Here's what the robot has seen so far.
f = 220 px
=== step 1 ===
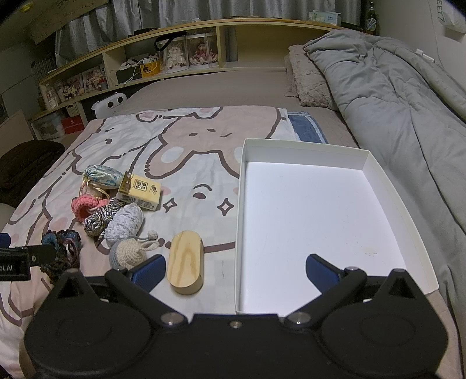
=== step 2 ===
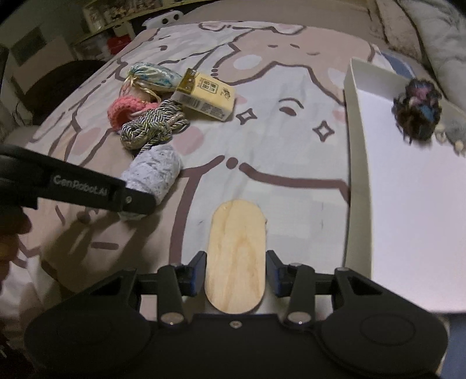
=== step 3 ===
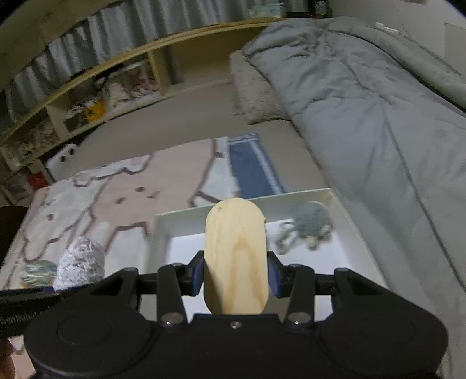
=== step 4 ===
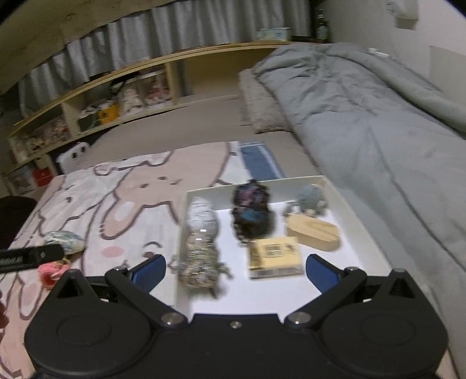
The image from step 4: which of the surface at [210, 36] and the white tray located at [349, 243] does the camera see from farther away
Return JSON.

{"value": "surface at [210, 36]"}

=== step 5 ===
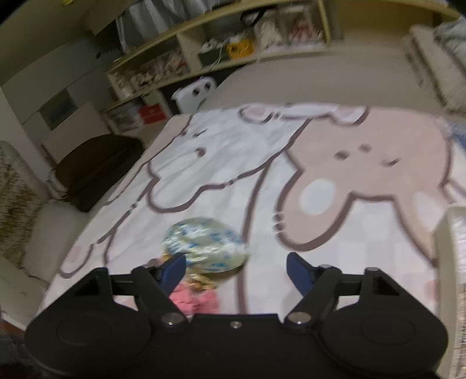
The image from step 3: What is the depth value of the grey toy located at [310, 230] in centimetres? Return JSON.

{"value_cm": 28.0}

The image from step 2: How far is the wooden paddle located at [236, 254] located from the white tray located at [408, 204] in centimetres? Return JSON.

{"value_cm": 18.7}

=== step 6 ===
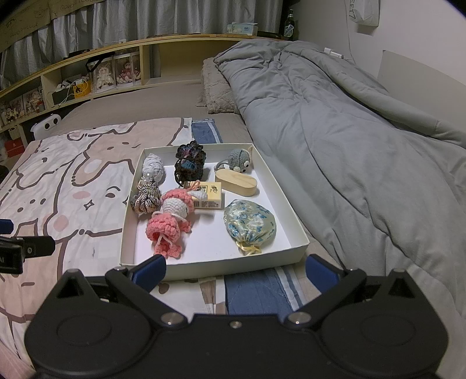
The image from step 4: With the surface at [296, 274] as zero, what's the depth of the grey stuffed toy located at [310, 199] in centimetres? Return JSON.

{"value_cm": 7.6}

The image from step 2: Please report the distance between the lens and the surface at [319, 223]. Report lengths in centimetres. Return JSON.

{"value_cm": 18.5}

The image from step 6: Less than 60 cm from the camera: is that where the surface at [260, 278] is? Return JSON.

{"value": true}

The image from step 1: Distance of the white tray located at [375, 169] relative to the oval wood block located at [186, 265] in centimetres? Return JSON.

{"value_cm": 38.0}

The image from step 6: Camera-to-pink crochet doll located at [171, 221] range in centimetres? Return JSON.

{"value_cm": 30.8}

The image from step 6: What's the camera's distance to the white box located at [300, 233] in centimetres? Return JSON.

{"value_cm": 33.0}

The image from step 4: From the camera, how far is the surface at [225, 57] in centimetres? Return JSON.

{"value_cm": 109.2}

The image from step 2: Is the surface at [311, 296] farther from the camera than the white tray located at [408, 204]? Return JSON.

{"value": false}

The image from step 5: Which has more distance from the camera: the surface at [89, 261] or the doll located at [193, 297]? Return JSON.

{"value": "surface at [89, 261]"}

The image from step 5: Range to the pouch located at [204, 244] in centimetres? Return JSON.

{"value_cm": 21.5}

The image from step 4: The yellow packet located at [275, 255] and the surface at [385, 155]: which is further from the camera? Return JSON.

{"value": "surface at [385, 155]"}

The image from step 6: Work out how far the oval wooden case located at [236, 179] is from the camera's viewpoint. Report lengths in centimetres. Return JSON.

{"value_cm": 44.2}

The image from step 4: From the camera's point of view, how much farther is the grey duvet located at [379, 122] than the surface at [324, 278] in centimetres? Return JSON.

{"value_cm": 28.7}

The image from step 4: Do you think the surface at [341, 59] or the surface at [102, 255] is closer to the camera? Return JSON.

{"value": "surface at [102, 255]"}

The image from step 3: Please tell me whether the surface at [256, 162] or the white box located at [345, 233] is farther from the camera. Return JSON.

{"value": "surface at [256, 162]"}

